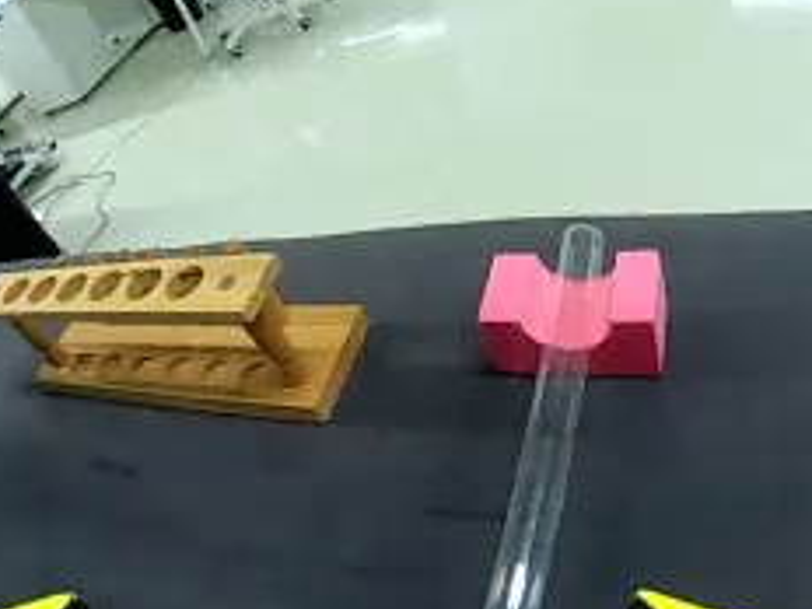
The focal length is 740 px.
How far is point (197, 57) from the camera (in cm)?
334.3
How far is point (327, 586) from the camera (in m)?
0.31
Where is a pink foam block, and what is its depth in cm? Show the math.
Position in the image: (614, 327)
Endpoints: (481, 313), (666, 313)
Apparent size = 666 - 481 = 185 px
Actual size: about 8.0 cm
Distance = focal length * actual size / apparent size = 740 * 8.0 / 185 = 32.0 cm
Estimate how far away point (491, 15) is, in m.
2.48
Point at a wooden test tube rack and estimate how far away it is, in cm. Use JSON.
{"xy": [218, 355], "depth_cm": 41.2}
